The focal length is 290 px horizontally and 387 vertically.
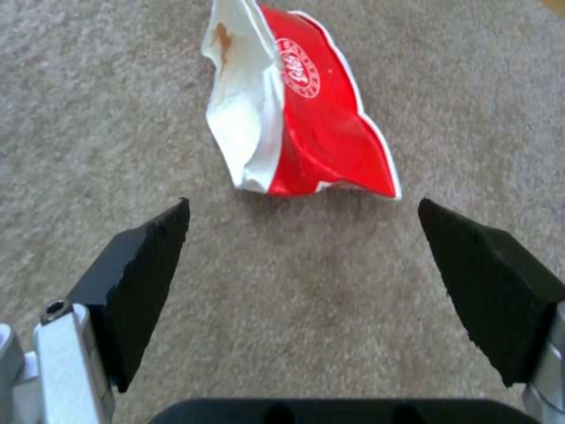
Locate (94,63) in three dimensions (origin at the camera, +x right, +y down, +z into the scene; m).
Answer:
(-0.135, -0.079, 0.200)

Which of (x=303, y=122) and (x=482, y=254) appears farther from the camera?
(x=303, y=122)

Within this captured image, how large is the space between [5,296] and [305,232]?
15.3 cm

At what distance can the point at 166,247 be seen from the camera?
0.101m

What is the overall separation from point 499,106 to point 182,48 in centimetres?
27.3

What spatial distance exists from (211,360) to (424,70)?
0.817 ft

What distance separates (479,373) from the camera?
15.6 cm

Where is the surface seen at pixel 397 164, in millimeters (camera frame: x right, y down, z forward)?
(82, -26, 209)

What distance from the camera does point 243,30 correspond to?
0.534 ft

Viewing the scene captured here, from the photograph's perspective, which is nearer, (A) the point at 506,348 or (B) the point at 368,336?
(A) the point at 506,348

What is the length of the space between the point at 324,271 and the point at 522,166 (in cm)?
18.6

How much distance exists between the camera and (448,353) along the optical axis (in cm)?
15.8

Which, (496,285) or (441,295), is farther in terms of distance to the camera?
(441,295)

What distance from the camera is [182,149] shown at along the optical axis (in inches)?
7.24

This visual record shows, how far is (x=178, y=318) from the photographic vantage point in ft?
0.472

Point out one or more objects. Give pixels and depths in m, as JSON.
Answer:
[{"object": "cup", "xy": [318, 118], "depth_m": 0.170}]

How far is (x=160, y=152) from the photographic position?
18.1 cm

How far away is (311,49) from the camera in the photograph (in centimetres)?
20.2
